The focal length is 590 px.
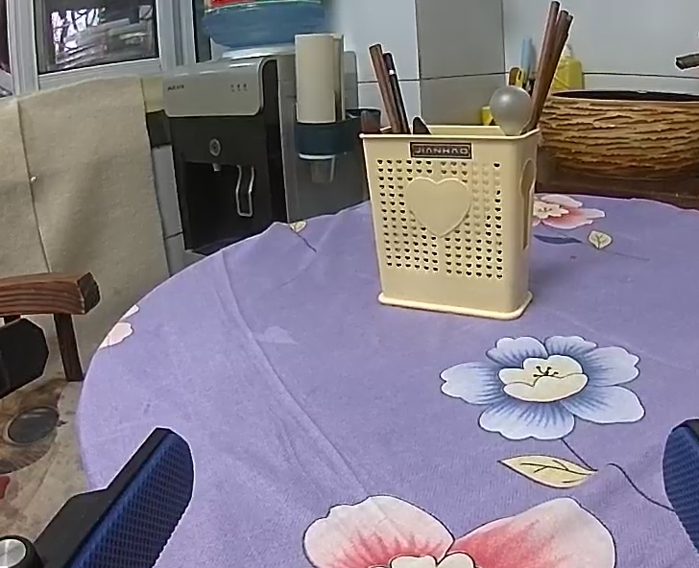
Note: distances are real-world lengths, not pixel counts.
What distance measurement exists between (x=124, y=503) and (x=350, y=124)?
1053 millimetres

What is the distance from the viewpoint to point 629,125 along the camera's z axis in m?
0.875

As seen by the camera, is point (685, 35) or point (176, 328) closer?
point (176, 328)

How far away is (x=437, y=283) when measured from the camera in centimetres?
50.8

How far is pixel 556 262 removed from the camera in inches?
23.48

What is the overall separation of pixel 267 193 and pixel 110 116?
0.397 meters

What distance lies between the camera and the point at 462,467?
0.312 meters

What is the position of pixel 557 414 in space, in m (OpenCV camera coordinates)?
(0.128, 0.083, 0.346)

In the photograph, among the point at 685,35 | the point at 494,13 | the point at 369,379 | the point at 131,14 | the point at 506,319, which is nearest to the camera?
the point at 369,379

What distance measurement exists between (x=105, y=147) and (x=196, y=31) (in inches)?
14.54

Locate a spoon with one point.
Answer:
(510, 106)

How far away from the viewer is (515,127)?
459 millimetres

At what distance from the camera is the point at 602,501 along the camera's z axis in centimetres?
25.9

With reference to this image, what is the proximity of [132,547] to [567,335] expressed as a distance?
16.09 inches

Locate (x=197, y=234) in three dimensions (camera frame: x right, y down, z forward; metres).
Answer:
(-0.347, -0.109, 1.306)

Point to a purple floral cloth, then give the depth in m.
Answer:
[527, 479], 0.292 m

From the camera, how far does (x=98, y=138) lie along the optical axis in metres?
1.132

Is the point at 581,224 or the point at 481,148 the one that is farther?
the point at 581,224

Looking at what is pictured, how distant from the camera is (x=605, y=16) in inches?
47.33
